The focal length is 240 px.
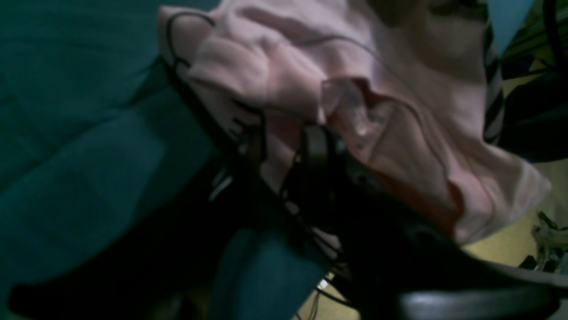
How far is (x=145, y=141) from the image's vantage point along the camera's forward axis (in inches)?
5.72

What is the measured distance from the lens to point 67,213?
130 millimetres

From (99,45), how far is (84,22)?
0.60 inches

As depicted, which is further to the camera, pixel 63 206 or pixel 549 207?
pixel 549 207

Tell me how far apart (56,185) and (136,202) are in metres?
0.04

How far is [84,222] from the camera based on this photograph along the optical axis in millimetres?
132

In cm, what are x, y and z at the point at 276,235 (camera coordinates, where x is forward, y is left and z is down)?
(16.6, 0.9, 5.0)

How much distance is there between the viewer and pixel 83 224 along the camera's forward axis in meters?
0.13

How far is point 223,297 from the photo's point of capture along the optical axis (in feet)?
0.50

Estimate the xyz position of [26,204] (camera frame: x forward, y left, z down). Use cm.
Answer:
(12.5, 13.9, 2.2)

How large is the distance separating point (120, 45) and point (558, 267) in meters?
1.93

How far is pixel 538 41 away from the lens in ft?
1.89

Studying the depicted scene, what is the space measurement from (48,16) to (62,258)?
0.446ft

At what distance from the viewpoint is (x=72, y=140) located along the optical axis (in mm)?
134

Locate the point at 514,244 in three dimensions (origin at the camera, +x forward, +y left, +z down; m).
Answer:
(1.214, -1.157, 0.419)

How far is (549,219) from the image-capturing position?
129.9 cm

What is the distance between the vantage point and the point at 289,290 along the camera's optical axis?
0.547 ft

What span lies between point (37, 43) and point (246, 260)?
17.5 cm

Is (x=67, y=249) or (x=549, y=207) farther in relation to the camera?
(x=549, y=207)

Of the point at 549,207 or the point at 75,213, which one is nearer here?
the point at 75,213

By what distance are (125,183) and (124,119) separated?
0.04 metres
